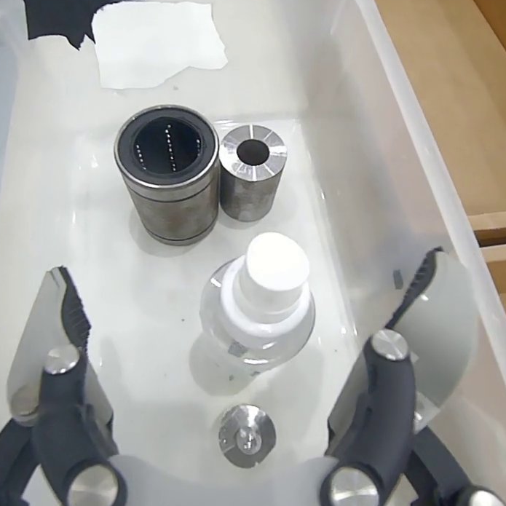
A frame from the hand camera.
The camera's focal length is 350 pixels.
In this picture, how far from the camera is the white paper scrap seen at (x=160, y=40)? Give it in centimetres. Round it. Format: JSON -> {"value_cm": 20}
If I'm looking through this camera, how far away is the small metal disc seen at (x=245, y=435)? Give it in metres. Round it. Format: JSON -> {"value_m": 0.18}
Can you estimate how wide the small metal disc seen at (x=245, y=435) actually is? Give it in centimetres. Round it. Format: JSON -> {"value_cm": 3}
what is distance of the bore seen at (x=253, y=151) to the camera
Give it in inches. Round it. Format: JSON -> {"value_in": 8}
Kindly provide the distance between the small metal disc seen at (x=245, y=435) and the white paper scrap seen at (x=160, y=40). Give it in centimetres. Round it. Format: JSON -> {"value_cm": 22}
